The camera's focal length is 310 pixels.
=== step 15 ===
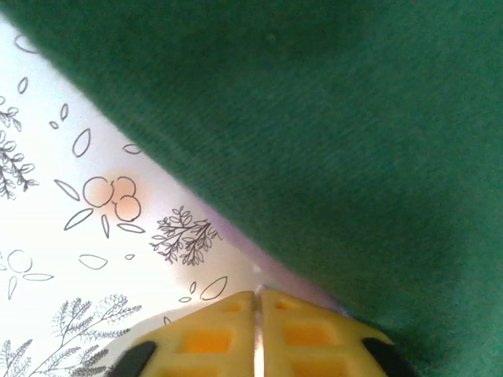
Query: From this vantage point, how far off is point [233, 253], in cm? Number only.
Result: 9.1
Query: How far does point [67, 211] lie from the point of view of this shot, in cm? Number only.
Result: 9.1
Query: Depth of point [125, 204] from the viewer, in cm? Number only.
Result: 8.9
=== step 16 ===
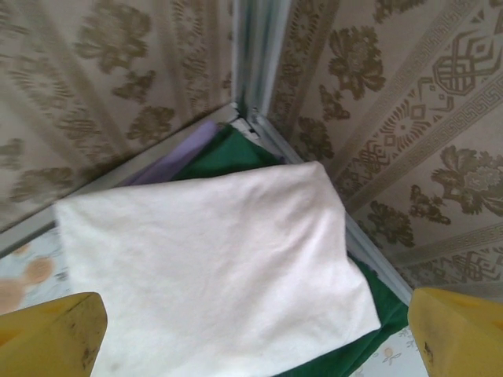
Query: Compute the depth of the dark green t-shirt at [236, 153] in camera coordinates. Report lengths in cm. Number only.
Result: 35.1
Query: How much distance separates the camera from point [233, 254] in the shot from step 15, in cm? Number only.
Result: 9.1
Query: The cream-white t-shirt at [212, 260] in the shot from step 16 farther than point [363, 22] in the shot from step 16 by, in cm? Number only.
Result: 6.0
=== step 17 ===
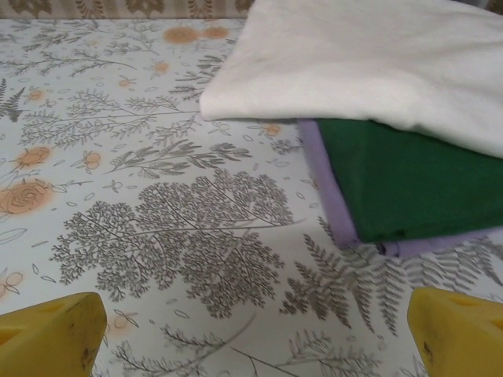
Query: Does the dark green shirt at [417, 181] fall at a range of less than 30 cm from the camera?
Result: yep
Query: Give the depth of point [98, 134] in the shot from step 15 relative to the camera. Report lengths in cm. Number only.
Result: 8.5
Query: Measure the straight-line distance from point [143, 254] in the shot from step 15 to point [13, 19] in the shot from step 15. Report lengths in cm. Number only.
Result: 6.9
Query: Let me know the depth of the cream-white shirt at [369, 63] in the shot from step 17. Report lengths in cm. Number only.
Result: 21.4
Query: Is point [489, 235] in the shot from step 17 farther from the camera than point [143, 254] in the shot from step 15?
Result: yep
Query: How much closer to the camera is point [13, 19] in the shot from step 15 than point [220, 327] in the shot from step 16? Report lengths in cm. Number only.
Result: 19.6
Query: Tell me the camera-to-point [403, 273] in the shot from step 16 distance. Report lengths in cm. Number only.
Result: 39.0
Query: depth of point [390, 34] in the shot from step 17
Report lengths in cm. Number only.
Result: 25.1
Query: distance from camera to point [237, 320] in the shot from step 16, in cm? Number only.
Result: 27.3
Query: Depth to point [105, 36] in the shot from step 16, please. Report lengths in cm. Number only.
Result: 25.1
